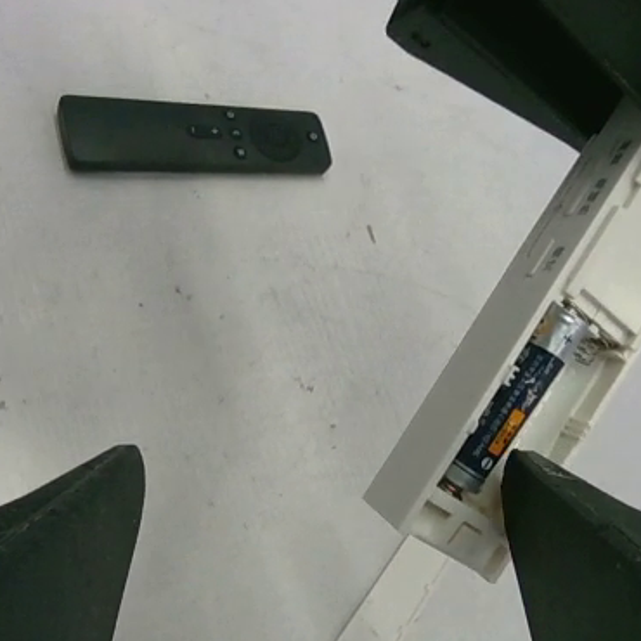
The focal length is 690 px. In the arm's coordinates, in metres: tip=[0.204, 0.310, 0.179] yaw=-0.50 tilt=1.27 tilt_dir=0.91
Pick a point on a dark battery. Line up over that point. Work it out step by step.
Dark battery: pixel (563, 328)
Where the gripper would land: (137, 549)
Error right in the image ~ 0.037 m
Error up in the image ~ 0.025 m
Image right, in the arm's axes = (cos(yaw), sin(yaw)) = (cos(-0.50), sin(-0.50)) = (0.878, -0.479)
Image up, in the arm's axes = (-sin(yaw), cos(yaw)) = (0.479, 0.878)
Move = error right * image right + error up * image up = 0.037 * (0.878, -0.479) + 0.025 * (0.479, 0.878) = (0.044, 0.004) m
Target = tip + move = (0.204, 0.310) + (0.044, 0.004) = (0.248, 0.314) m
Distance to move = sqrt(0.044**2 + 0.004**2) = 0.044 m
Already lined up (within 0.02 m)? 0.044 >= 0.02, so no
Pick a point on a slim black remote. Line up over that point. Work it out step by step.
Slim black remote: pixel (108, 134)
Where the gripper would land: (137, 549)
Error right in the image ~ -0.039 m
Error up in the image ~ 0.199 m
Image right, in the arm's axes = (cos(yaw), sin(yaw)) = (cos(-0.50), sin(-0.50)) = (0.878, -0.479)
Image up, in the arm's axes = (-sin(yaw), cos(yaw)) = (0.479, 0.878)
Move = error right * image right + error up * image up = -0.039 * (0.878, -0.479) + 0.199 * (0.479, 0.878) = (0.061, 0.193) m
Target = tip + move = (0.204, 0.310) + (0.061, 0.193) = (0.265, 0.503) m
Distance to move = sqrt(0.061**2 + 0.193**2) = 0.202 m
Already lined up (within 0.02 m)? 0.202 >= 0.02, so no
